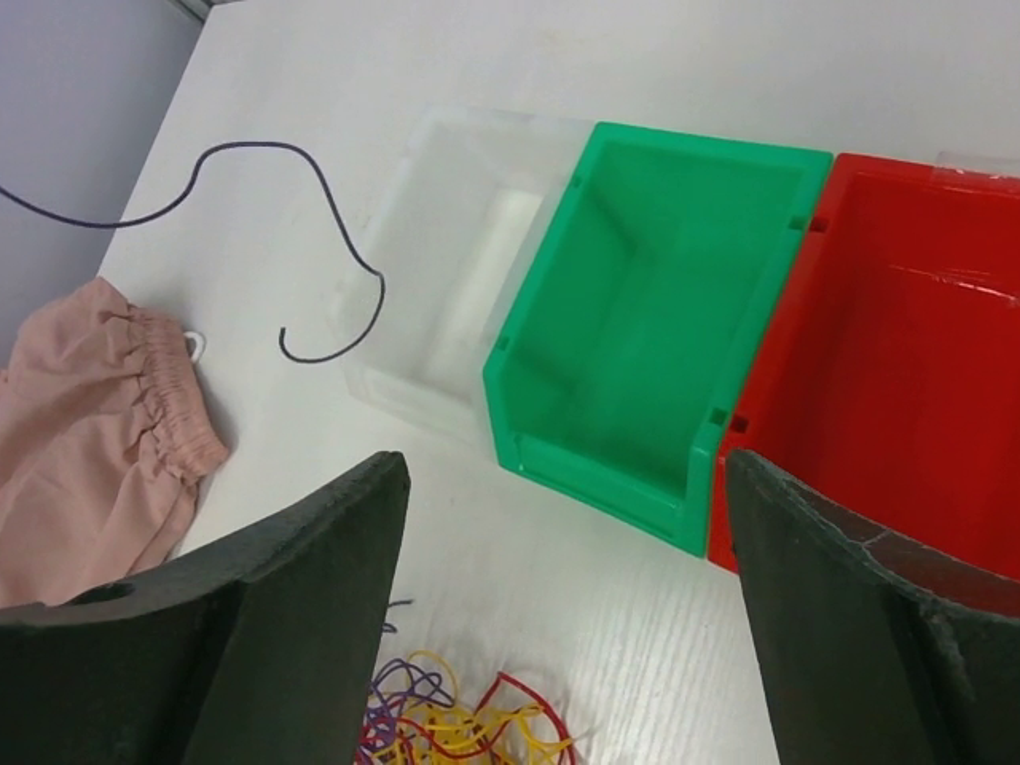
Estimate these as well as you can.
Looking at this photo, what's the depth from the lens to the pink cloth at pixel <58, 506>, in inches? ~19.5 in
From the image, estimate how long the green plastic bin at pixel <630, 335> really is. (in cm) ~18.1 cm
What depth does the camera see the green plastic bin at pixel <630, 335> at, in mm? ~390 mm
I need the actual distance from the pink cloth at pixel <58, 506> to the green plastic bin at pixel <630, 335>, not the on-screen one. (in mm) ~434 mm
